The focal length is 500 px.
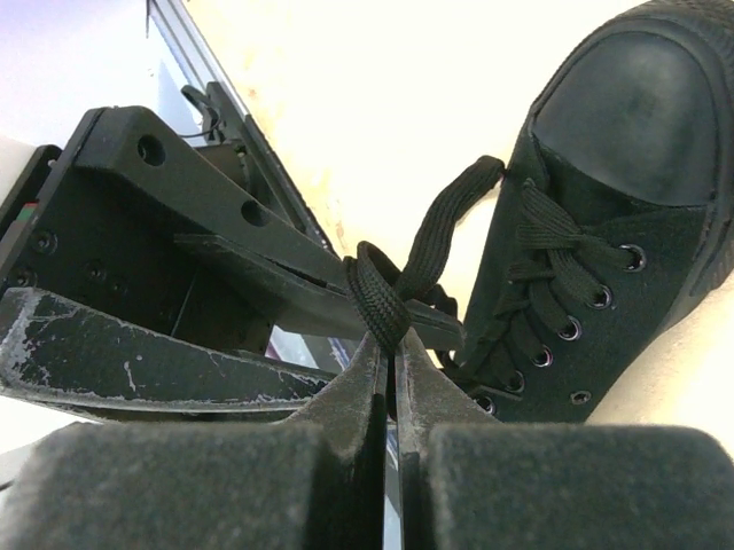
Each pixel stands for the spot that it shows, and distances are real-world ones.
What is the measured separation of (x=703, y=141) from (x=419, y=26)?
0.172 metres

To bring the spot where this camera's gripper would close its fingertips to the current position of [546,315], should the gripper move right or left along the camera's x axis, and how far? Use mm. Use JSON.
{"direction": "right", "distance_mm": 57}

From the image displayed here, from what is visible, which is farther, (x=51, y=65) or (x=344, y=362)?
(x=51, y=65)

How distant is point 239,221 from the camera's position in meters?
0.143

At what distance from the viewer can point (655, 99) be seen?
0.449 feet

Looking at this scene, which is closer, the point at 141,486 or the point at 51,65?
the point at 141,486

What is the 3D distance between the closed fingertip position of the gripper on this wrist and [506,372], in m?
0.066

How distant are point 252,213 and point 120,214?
0.114ft

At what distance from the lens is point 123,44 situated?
0.622m

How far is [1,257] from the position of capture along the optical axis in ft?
0.386

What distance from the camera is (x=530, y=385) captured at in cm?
18.7

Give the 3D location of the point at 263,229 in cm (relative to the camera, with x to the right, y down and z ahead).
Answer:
(-3.0, -1.3, 14.7)

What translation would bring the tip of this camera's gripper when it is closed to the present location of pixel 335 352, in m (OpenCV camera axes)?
(-0.033, 0.046, 0.265)

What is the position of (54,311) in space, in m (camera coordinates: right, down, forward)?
(-0.067, 0.008, 0.111)

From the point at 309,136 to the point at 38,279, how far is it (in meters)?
0.285

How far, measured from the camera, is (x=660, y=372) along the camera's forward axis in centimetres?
19.6

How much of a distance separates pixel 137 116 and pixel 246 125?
35.6cm

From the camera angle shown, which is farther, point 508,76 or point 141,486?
point 508,76

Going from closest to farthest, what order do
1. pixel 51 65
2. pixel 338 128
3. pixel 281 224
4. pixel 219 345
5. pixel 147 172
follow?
pixel 147 172 → pixel 281 224 → pixel 219 345 → pixel 338 128 → pixel 51 65

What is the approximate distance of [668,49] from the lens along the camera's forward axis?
0.132 metres

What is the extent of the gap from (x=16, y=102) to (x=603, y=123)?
0.695 metres

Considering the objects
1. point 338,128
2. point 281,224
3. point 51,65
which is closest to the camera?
point 281,224

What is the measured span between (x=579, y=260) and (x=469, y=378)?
0.230 feet

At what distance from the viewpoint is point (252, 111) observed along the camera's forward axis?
1.485 ft

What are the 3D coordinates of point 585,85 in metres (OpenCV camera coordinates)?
(0.070, -0.061, 0.156)

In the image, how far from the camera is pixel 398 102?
289 millimetres

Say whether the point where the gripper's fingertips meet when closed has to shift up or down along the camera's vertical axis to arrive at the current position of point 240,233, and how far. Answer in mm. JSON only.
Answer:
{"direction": "up", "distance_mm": 29}
